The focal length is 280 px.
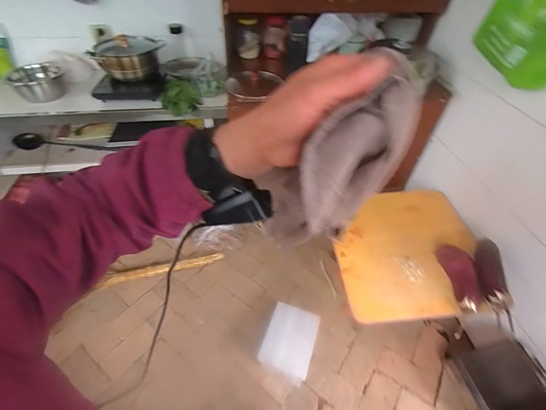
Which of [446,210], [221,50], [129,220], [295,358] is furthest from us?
[221,50]

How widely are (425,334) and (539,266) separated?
547 millimetres

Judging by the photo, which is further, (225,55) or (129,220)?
(225,55)

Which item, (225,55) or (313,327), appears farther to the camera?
(225,55)

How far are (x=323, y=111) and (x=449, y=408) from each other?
148.3cm

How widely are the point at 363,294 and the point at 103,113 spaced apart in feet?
4.37

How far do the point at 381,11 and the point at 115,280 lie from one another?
1859 millimetres

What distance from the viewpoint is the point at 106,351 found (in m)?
1.28

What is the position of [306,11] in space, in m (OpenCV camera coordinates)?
(0.153, -0.882, 1.285)

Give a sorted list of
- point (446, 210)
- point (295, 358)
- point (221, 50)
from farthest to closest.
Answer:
point (221, 50) → point (446, 210) → point (295, 358)

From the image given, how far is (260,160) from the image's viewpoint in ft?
0.81

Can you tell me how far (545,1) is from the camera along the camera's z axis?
0.81m

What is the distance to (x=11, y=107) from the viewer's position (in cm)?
118.6

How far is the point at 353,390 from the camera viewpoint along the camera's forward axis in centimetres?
118.6

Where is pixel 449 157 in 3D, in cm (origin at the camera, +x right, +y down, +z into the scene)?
(88.4, -23.8, 141.1)

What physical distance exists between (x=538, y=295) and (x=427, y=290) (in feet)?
1.17

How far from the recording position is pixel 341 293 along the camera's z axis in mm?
1465

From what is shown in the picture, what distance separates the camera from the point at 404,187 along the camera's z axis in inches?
65.21

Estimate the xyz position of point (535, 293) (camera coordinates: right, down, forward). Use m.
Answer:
(0.917, 0.309, 0.984)

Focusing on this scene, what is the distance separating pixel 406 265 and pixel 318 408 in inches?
26.53

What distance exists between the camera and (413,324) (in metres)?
1.29

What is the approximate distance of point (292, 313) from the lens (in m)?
1.21
